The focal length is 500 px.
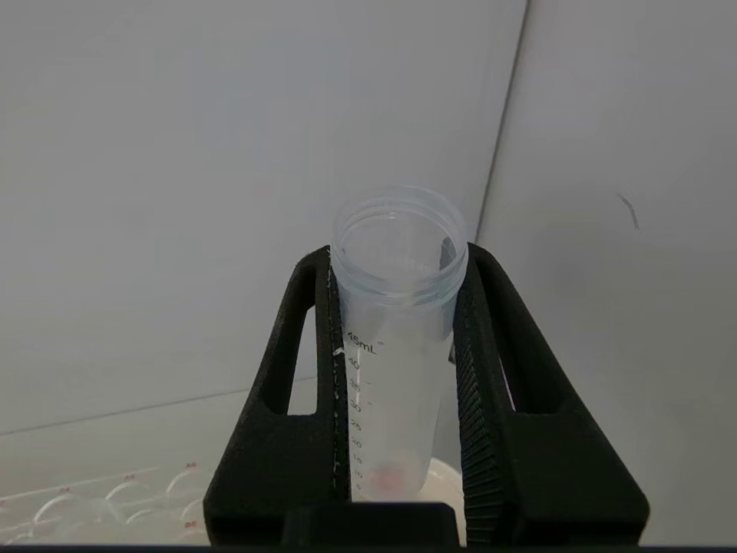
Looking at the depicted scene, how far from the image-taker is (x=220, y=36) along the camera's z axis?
0.799ft

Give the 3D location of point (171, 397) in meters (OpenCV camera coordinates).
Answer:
(-0.164, 0.101, 0.410)

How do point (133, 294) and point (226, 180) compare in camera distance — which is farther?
point (133, 294)

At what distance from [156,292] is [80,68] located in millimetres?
148

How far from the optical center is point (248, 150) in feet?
0.938

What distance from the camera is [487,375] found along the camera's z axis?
0.119 meters

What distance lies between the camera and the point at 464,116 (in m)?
0.311

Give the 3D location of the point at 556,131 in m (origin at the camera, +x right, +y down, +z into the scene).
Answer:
(0.100, -0.077, 0.270)

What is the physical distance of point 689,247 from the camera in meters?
0.201

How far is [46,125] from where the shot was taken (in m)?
0.247

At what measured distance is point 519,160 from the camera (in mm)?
310

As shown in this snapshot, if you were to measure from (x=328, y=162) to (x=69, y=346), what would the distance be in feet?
0.737

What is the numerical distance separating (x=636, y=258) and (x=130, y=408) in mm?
382

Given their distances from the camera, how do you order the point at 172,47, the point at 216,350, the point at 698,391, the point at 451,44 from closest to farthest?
the point at 698,391 < the point at 172,47 < the point at 451,44 < the point at 216,350

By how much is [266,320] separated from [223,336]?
0.112 ft

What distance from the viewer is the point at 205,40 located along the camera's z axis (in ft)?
0.796

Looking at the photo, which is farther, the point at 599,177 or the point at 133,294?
the point at 133,294

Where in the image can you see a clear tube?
(396, 323)
